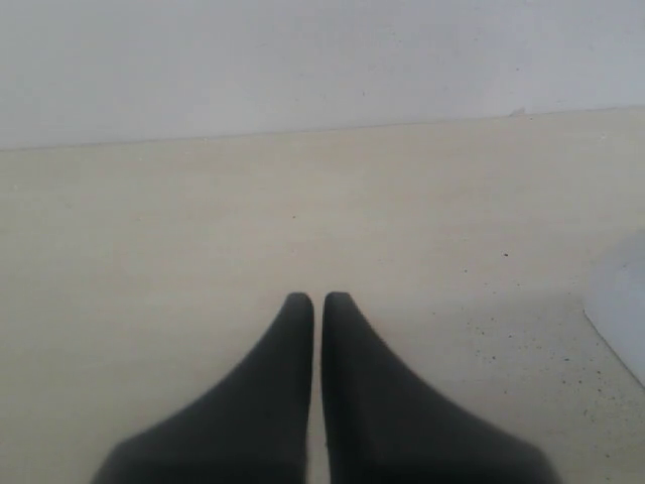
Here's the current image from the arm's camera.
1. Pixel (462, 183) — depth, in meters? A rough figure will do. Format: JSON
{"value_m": 0.56}
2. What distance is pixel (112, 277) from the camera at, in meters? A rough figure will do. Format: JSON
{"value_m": 0.44}
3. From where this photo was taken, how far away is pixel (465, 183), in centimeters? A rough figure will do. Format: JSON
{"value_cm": 56}
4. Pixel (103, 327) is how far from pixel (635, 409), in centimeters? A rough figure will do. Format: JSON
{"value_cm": 37}
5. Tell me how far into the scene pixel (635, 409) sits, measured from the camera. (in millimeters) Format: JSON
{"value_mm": 308}
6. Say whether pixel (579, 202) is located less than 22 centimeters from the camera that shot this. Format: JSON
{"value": false}
